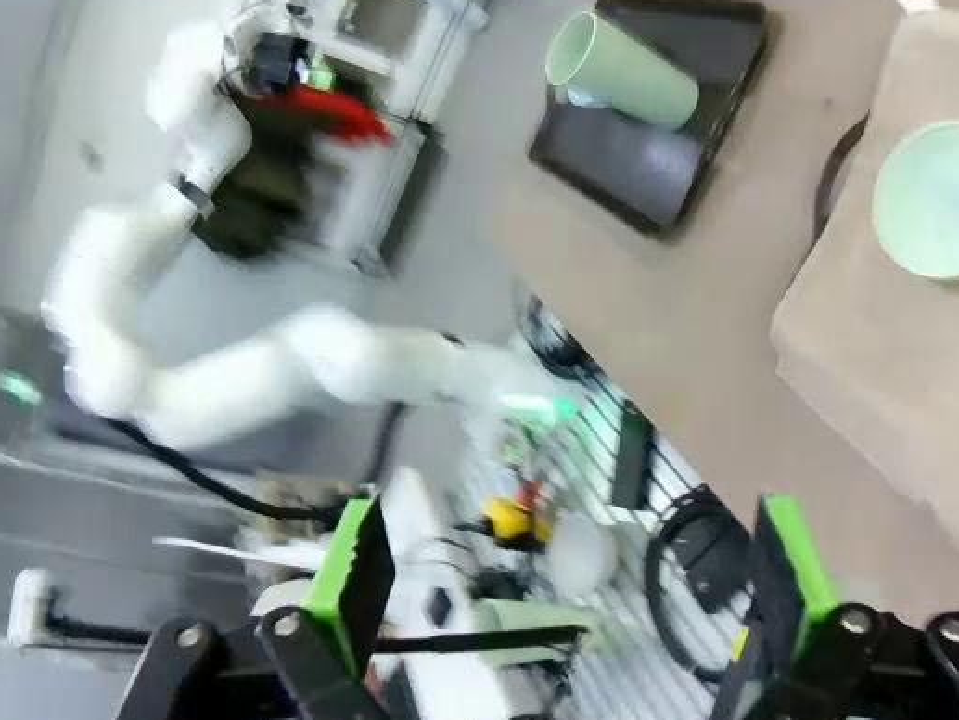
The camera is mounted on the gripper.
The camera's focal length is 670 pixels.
Along its longest axis, the green cup at (596, 62) measures 16.9 cm.
Relative to the camera, the green cup at (596, 62) sits at a depth of 62.9 cm.
A string stretched from the green cup at (596, 62) to the dark tray at (637, 167) would measure 17.5 cm.
